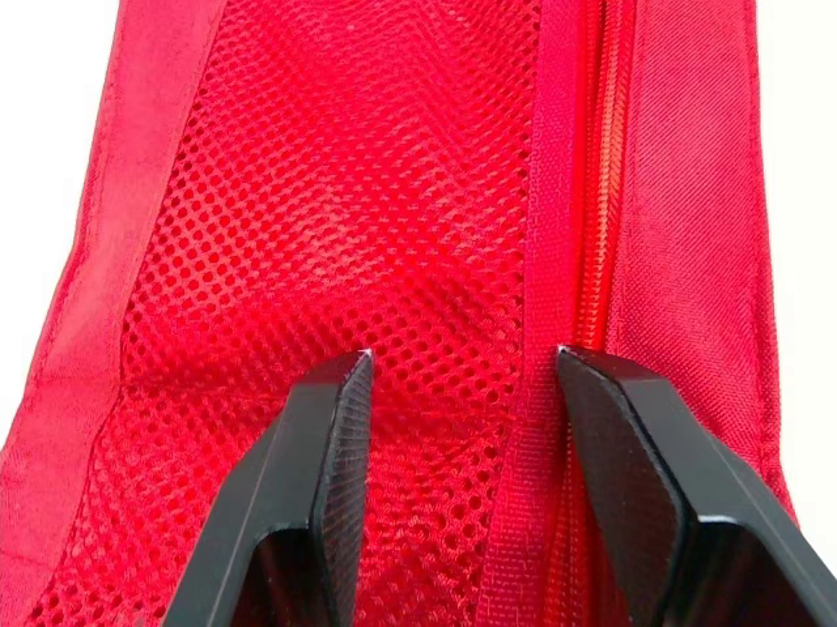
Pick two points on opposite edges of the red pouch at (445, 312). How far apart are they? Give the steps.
Physical size ≈ 16.5 cm
Edges: (50, 312), (772, 312)
Apparent size = 772 - 50 = 722 px
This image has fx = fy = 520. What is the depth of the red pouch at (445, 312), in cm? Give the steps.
Distance = focal length · physical size / apparent size = 520 · 16.5 / 722 = 11.9 cm
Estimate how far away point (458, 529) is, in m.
0.091
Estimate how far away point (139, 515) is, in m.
0.106
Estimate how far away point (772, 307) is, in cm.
9.9
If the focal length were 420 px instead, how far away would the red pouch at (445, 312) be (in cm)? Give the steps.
Distance = focal length · physical size / apparent size = 420 · 16.5 / 722 = 9.6 cm
